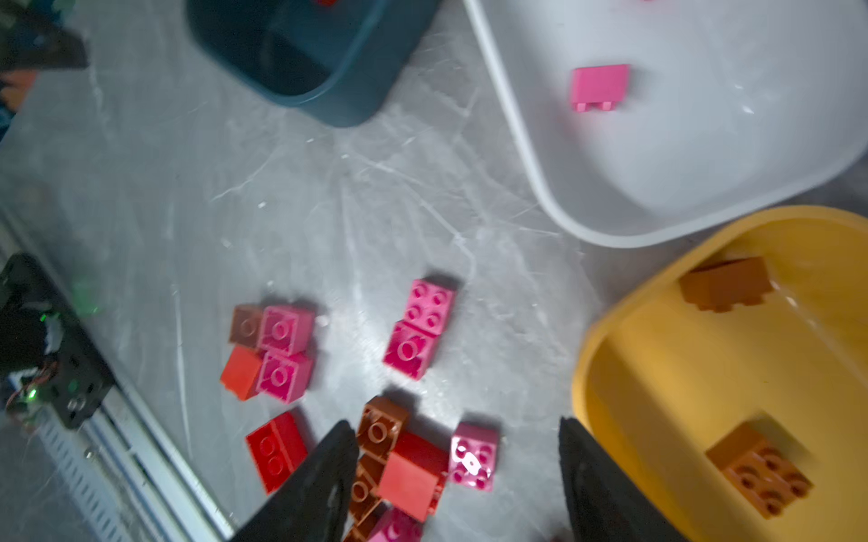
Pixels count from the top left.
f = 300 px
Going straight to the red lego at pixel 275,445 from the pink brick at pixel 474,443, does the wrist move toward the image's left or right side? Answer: Left.
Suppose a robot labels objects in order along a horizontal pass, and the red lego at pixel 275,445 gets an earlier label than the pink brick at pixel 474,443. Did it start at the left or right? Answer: Left.
